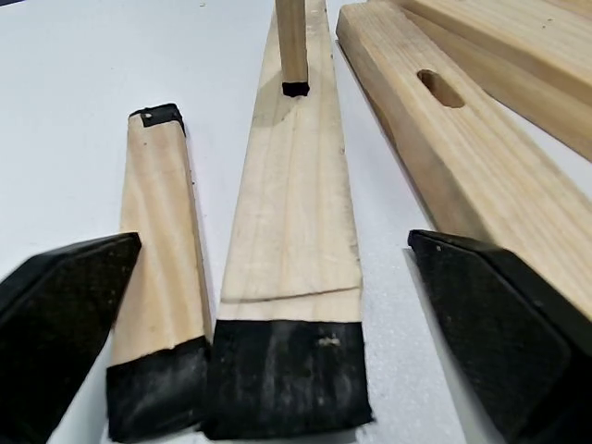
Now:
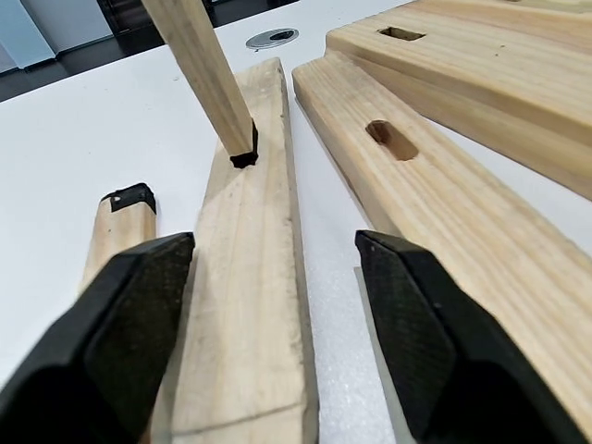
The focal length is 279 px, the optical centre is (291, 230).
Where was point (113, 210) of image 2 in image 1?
[145, 125]
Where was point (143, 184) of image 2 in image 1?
[174, 105]
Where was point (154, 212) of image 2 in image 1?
[184, 133]
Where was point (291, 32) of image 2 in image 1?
out of view
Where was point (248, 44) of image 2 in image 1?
out of view
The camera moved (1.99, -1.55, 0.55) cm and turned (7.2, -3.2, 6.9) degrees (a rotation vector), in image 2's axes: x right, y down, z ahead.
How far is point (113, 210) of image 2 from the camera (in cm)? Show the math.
Same point in image 1: (145, 125)
Lens distortion: small
Without the rotation = (145, 125) rotated by (-7.2, 3.2, -6.9) degrees = (160, 182)
Shift in x = 160 - 113 = 47 px
Pixels from centre = 160 - 291 = -131 px
Depth = (focal length × move right - pixels from centre × move ahead) / shift = (279 × 1.99 - (-131) × 0.55) / 47 = (555.21 - (-72.05)) / 47 = 627.26 / 47 = 13.3 cm
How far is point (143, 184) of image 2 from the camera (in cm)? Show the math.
Same point in image 1: (174, 105)
Lens distortion: small
Without the rotation = (174, 105) rotated by (-7.2, 3.2, -6.9) degrees = (185, 160)
Shift in x = 185 - 143 = 42 px
Pixels from centre = 185 - 291 = -106 px
Depth = (focal length × move right - pixels from centre × move ahead) / shift = (279 × 1.99 - (-106) × 0.55) / 42 = (555.21 - (-58.3)) / 42 = 613.51 / 42 = 14.6 cm
